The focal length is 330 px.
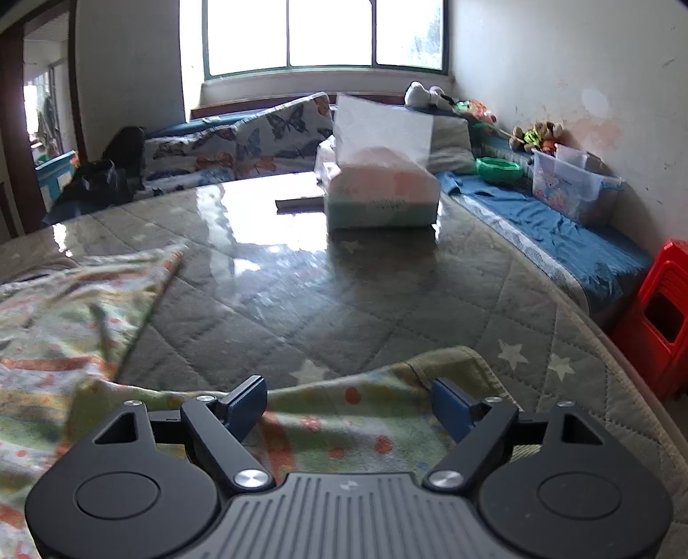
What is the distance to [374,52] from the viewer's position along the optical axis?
2287mm

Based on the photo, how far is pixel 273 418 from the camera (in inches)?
5.90

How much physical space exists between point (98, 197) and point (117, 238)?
1.24m

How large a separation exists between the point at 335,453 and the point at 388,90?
2806mm

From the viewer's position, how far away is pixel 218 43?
6.718ft

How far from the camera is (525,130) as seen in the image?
67.04 inches

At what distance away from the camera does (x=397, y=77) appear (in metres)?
2.35

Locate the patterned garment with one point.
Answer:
(59, 314)

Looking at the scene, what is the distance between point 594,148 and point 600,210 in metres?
0.38

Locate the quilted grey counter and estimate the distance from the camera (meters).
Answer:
(349, 306), 0.237 meters

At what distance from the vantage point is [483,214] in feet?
3.94

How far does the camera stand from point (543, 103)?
4.856 ft

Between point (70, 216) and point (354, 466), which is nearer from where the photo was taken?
point (354, 466)

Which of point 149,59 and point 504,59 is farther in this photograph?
point 504,59

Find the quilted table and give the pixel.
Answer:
(393,297)

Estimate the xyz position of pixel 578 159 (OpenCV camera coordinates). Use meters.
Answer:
(1.028, -0.551, 1.125)

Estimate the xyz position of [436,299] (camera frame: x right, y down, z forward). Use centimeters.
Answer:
(7.0, 1.4, 24.3)

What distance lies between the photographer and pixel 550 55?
127.7 cm

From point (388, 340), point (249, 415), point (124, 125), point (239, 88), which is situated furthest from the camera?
point (239, 88)

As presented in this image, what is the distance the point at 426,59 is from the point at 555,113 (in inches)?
57.15
